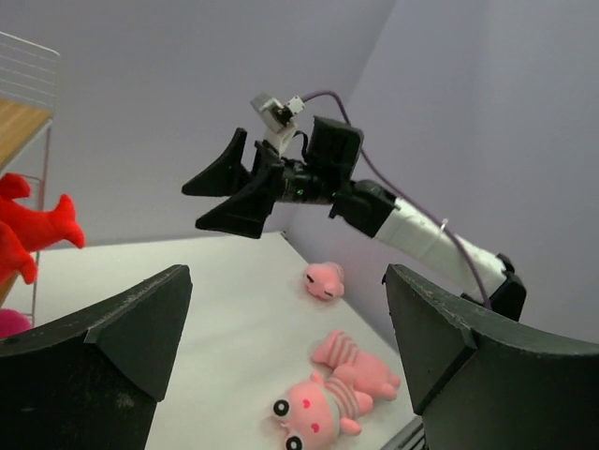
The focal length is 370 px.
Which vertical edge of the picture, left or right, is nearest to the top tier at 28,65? Left.
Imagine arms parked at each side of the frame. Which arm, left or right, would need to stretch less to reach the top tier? Left.
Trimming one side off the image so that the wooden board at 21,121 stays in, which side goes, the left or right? Right.
